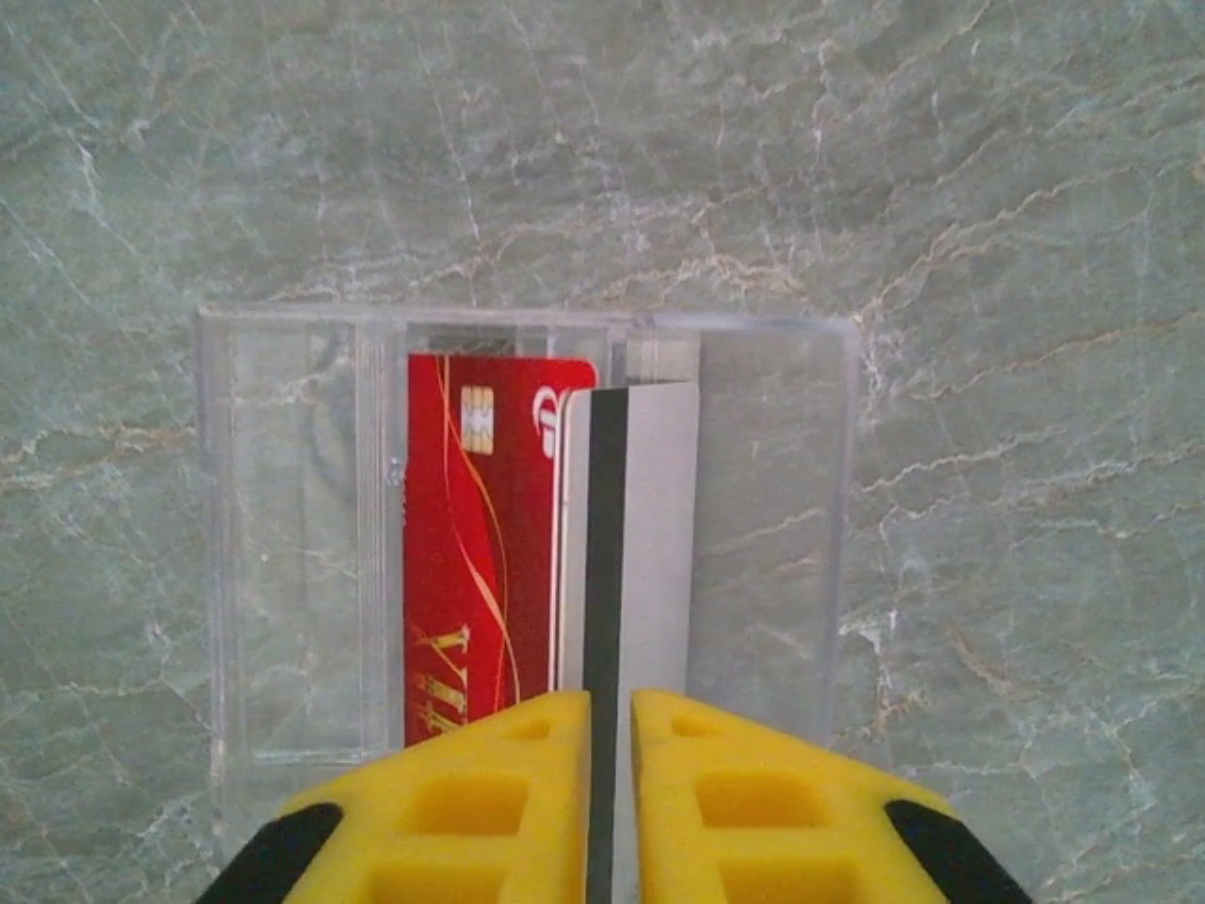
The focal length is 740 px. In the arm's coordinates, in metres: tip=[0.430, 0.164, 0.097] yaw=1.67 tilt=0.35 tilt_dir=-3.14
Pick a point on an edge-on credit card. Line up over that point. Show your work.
Edge-on credit card: at (603, 547)
Going straight down, the gripper lands at: (606, 646)
Error right in the picture: about 0.000 m
Error up in the picture: about 0.016 m
Picture right, in the arm's axes = (cos(yaw), sin(yaw)) = (cos(1.67), sin(1.67)) = (-0.099, 0.995)
Picture up, in the arm's axes = (-sin(yaw), cos(yaw)) = (-0.995, -0.099)
Move = error right * picture right + error up * picture up = 0.000 * (-0.099, 0.995) + 0.016 * (-0.995, -0.099) = (-0.016, -0.002) m
Target = tip + move = (0.430, 0.164) + (-0.016, -0.002) = (0.414, 0.162) m
Distance to move = sqrt((-0.016)^2 + (-0.002)^2) = 0.016 m
Lined up before moving (within 0.02 m)? 0.016 < 0.02, so yes
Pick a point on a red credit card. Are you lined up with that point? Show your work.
Red credit card: at (481, 547)
Going straight down, the gripper lands at: (606, 646)
Error right in the picture: about -0.022 m
Error up in the picture: about 0.015 m
Picture right, in the arm's axes = (cos(yaw), sin(yaw)) = (cos(1.67), sin(1.67)) = (-0.099, 0.995)
Picture up, in the arm's axes = (-sin(yaw), cos(yaw)) = (-0.995, -0.099)
Move = error right * picture right + error up * picture up = -0.022 * (-0.099, 0.995) + 0.015 * (-0.995, -0.099) = (-0.013, -0.023) m
Target = tip + move = (0.430, 0.164) + (-0.013, -0.023) = (0.417, 0.141) m
Distance to move = sqrt((-0.013)^2 + (-0.023)^2) = 0.026 m
Lined up (within 0.02 m)? 0.026 >= 0.02, so no
